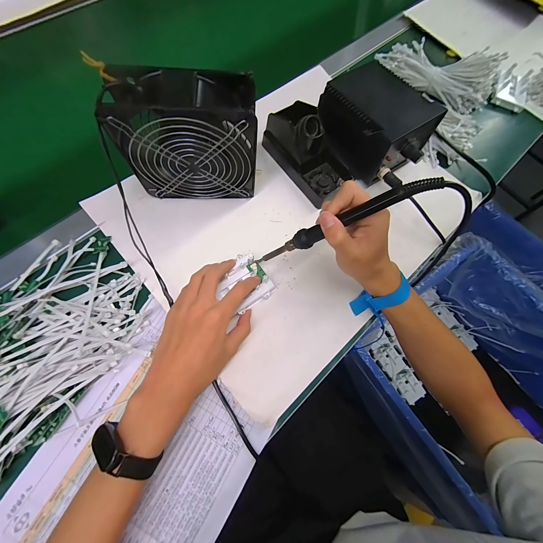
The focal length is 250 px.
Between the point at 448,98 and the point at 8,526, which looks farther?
the point at 448,98

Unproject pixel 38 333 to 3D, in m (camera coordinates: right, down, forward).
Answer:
(-0.267, 0.071, 0.284)

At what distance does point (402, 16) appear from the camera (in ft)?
1.743

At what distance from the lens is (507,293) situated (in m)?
0.555

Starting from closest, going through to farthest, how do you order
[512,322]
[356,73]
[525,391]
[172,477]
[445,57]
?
[172,477], [356,73], [445,57], [512,322], [525,391]

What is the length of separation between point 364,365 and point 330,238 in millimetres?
339

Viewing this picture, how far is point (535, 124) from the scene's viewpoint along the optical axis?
0.471 metres

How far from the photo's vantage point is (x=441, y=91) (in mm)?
440

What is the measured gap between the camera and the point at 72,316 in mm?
292

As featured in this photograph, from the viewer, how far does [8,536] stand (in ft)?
0.777

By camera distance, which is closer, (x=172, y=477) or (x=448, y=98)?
(x=172, y=477)

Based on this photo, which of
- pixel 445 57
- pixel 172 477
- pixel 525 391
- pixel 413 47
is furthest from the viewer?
pixel 525 391

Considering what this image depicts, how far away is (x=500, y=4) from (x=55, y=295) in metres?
1.006

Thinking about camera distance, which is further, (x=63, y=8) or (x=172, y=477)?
(x=63, y=8)

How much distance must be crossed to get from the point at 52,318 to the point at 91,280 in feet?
0.196

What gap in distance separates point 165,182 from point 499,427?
510 millimetres

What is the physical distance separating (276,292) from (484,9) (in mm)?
782

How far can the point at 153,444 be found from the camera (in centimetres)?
21.9

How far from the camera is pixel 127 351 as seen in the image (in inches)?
11.47

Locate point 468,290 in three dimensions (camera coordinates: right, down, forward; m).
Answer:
(0.487, 0.048, 0.615)

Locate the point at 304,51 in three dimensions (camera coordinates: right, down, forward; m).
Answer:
(0.121, -0.810, 0.917)

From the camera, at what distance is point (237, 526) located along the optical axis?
0.410 meters

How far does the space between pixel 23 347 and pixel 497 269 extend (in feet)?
2.732
